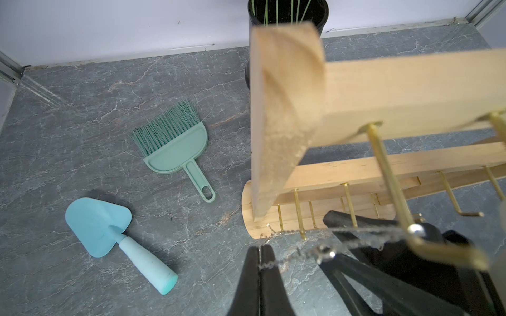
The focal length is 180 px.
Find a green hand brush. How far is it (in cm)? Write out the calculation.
Location: (174, 142)
Edge pixels: (159, 115), (208, 202)
Span in pixels = √((208 - 159)² + (202 - 115)²) = 100 px
Real span ≈ 19.1 cm
Distance from the camera = focal length × real span / span in pixels = 180 × 19.1 / 100 = 34.4 cm
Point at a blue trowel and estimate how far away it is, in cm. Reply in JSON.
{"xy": [110, 233], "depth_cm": 27.8}
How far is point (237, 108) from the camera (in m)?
0.369
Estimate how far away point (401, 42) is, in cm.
44.6
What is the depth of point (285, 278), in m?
0.266
